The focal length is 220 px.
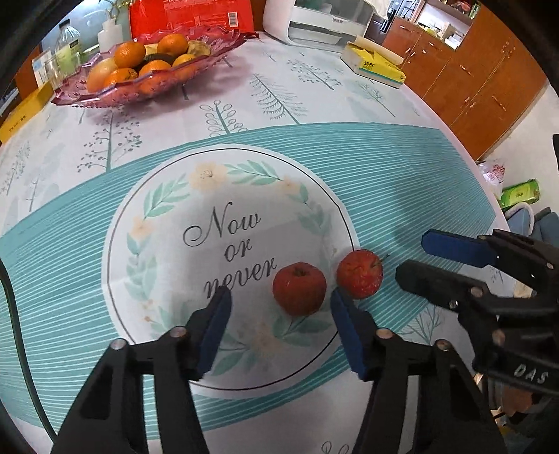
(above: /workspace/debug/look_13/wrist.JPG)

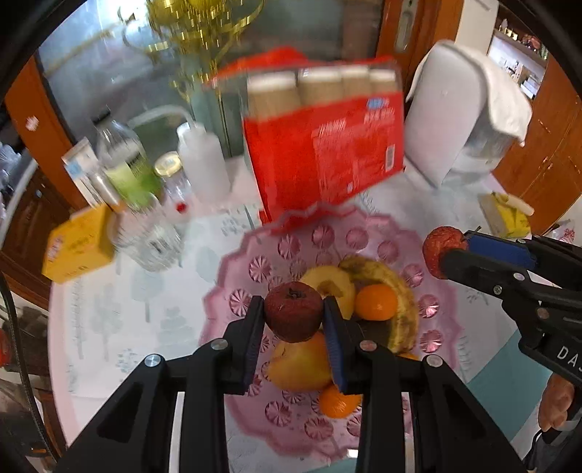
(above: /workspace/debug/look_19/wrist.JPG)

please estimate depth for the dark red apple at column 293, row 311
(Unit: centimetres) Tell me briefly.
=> Somewhere near 10.5 cm.
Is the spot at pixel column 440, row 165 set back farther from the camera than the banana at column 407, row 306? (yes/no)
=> Yes.
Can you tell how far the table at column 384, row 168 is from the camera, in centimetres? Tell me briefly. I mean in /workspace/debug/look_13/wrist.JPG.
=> Estimated at 22.0 cm.
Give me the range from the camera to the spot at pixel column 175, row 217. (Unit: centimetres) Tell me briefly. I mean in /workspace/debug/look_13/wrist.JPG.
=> Roughly 15.0 cm from the viewpoint.
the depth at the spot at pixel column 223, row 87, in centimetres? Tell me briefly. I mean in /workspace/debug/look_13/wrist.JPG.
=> The spot at pixel column 223, row 87 sits about 23.3 cm away.
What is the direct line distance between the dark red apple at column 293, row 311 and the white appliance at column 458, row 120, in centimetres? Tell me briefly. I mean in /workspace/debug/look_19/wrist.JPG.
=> Estimated: 38.7 cm.
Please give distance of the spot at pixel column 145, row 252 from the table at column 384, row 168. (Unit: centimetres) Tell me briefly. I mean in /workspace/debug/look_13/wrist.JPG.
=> Best guess: 25.3 cm.
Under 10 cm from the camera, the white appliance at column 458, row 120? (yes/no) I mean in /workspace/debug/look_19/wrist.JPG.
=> No.
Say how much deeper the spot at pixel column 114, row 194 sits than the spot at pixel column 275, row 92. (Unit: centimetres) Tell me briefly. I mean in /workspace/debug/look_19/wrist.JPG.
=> By about 9.5 cm.
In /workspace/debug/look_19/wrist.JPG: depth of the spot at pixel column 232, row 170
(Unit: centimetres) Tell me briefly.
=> Its depth is about 38.5 cm.
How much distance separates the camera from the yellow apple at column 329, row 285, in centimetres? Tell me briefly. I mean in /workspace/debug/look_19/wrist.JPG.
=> That's 22.2 cm.
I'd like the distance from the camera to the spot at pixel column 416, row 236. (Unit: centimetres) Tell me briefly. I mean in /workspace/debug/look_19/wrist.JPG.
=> Its depth is about 24.0 cm.
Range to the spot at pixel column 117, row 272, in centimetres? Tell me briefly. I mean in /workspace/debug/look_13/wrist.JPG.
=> 12.4 cm, roughly.
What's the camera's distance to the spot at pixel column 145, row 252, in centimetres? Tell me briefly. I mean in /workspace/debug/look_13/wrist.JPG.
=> I'd say 13.5 cm.
